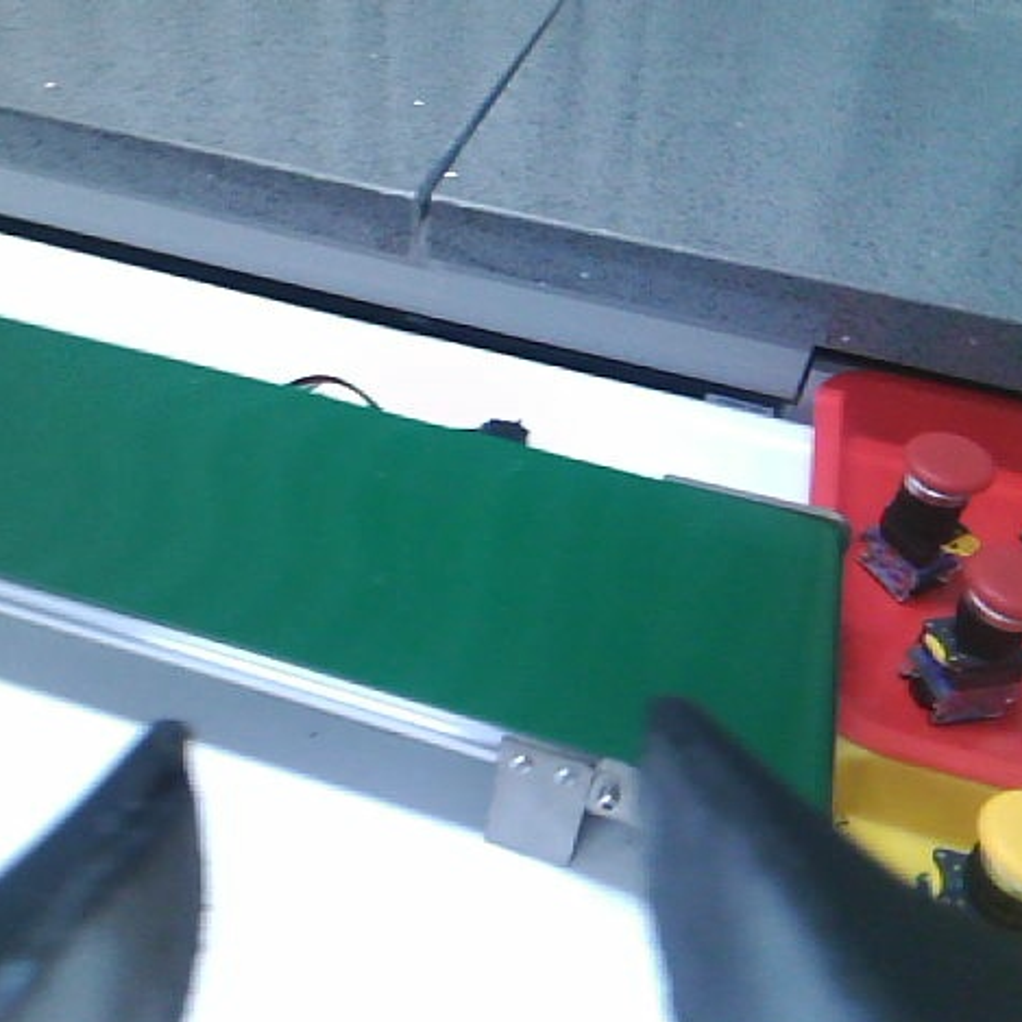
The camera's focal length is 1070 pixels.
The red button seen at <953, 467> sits 0.47 metres from the camera.
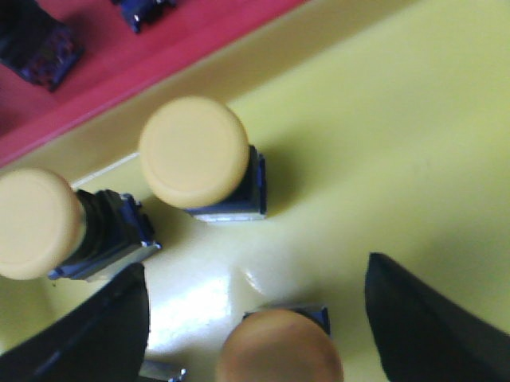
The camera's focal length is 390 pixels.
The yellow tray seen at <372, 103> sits 0.21 metres from the camera.
